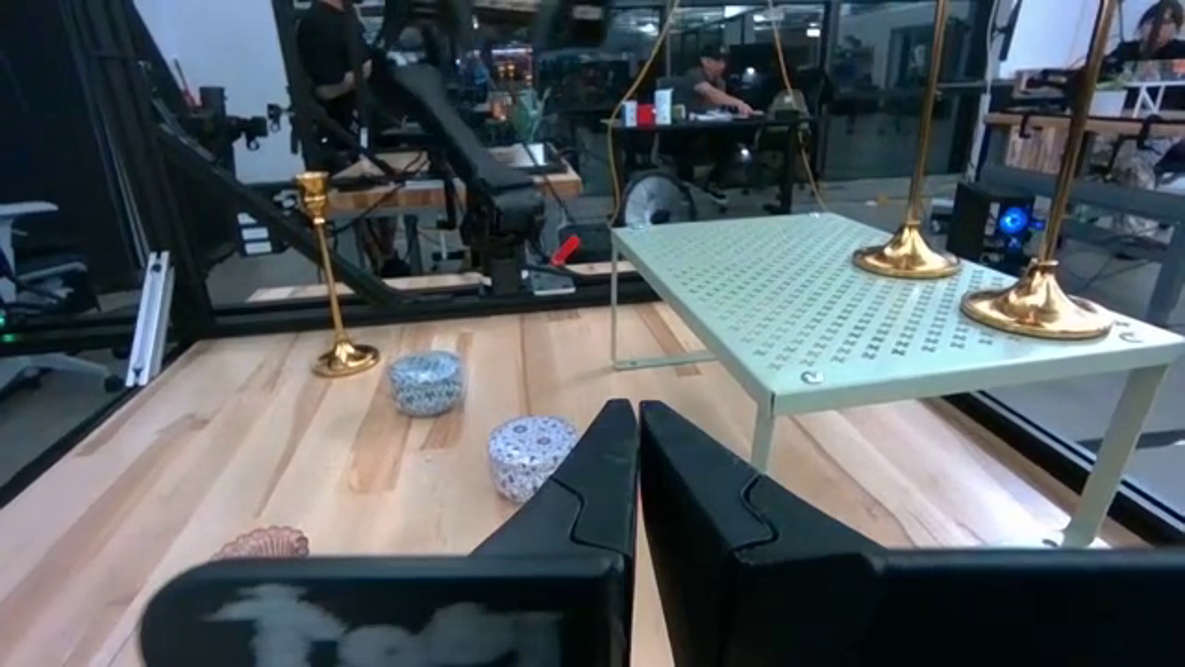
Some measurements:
Query: I need the width of the blue patterned holder @ (426, 373). Tell me briefly.
Result: It's about 59 mm across.
Query: Could you tell me how far apart the blue patterned holder @ (426, 373) and the slender gold candlestick @ (347, 360) really are? Tell me briefly.
Result: Just about 155 mm.
Query: hey which is further back, the blue patterned holder @ (426, 373) or the slender gold candlestick @ (347, 360)
Tell me briefly.
Result: I think the slender gold candlestick.
